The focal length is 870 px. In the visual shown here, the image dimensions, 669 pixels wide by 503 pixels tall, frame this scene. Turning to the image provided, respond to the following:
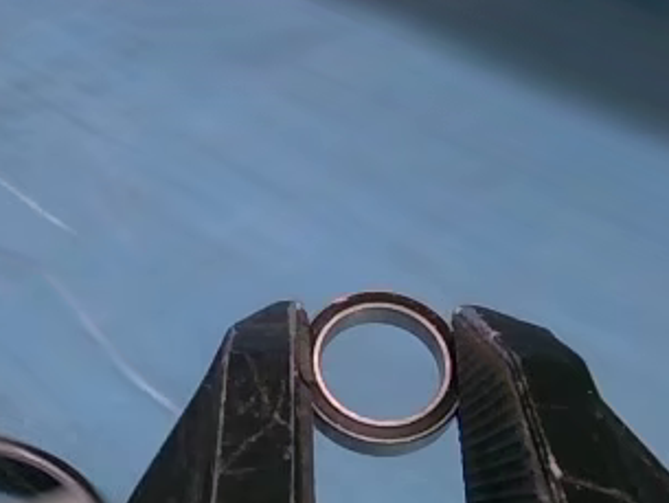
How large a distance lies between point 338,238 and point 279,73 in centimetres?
11.2

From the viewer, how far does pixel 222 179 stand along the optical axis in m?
0.302

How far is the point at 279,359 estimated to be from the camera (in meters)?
0.084

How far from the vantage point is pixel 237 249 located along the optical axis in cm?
27.3

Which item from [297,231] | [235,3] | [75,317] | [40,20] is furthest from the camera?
[235,3]

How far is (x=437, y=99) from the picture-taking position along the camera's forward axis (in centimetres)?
37.4

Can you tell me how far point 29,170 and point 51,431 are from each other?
0.111 meters

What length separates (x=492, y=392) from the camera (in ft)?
0.274

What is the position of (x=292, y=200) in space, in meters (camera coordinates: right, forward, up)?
(-0.015, 0.298, 0.017)

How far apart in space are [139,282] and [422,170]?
124 mm

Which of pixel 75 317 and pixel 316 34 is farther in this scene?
pixel 316 34

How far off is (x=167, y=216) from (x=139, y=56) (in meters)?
0.112

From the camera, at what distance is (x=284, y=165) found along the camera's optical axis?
315mm

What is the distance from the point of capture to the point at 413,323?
0.345 feet

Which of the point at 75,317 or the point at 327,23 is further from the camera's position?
the point at 327,23

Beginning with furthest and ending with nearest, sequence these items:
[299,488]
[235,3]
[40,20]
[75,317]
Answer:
[235,3]
[40,20]
[75,317]
[299,488]

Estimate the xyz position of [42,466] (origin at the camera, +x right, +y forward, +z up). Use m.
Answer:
(-0.063, 0.181, -0.046)

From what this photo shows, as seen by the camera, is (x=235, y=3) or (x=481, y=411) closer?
(x=481, y=411)

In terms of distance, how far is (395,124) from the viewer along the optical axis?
1.154 feet

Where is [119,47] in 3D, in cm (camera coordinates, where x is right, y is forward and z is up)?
(-9.2, 36.2, 8.7)

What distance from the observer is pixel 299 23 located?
0.411 meters
